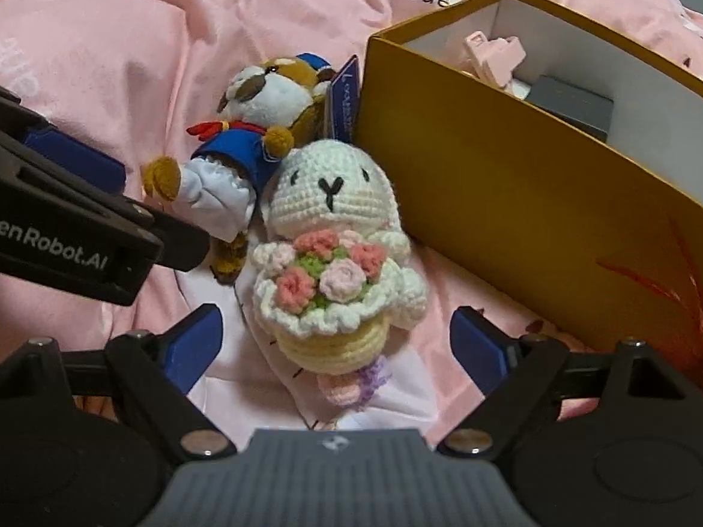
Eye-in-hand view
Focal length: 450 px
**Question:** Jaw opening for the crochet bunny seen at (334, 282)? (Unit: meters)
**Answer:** 0.074

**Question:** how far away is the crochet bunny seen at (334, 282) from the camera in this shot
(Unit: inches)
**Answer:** 6.8

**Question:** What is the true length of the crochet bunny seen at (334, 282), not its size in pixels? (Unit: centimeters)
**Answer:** 12.6

